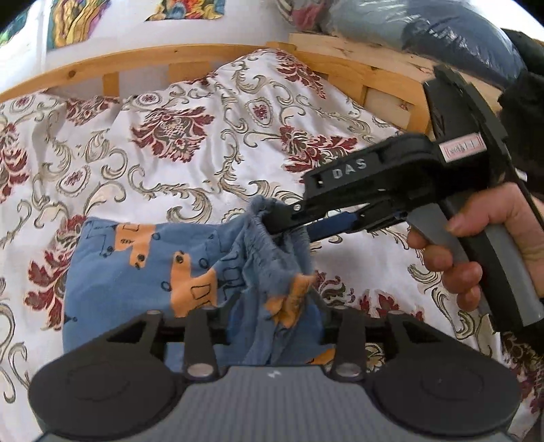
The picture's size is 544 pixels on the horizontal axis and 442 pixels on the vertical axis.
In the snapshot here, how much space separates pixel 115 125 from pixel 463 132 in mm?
510

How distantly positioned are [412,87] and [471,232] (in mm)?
478

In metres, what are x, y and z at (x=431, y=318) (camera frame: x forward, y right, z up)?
(0.214, 0.161, -0.085)

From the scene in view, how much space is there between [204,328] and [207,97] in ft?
1.78

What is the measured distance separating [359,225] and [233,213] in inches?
5.99

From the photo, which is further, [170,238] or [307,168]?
[307,168]

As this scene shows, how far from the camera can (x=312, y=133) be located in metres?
0.43

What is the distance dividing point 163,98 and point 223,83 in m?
0.15

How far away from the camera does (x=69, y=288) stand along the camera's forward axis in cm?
16.1

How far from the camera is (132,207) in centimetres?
30.3

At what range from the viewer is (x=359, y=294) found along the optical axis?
237 millimetres

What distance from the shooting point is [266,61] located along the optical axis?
1.713ft

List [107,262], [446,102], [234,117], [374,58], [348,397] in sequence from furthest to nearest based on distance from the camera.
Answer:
[374,58] → [234,117] → [107,262] → [446,102] → [348,397]

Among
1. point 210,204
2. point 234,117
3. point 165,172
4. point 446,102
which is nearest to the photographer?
point 446,102

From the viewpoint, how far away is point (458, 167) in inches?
4.36

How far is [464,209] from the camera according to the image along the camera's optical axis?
118 millimetres

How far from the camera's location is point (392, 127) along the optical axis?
389mm

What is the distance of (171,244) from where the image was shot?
0.670ft

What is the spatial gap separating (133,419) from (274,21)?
95.0 cm

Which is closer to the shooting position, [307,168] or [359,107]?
[307,168]

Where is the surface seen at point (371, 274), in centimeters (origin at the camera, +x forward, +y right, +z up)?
(25.5, 10.2, -4.2)

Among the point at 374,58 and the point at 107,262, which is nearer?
the point at 107,262

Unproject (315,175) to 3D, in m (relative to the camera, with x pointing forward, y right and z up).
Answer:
(0.158, 0.026, 0.039)
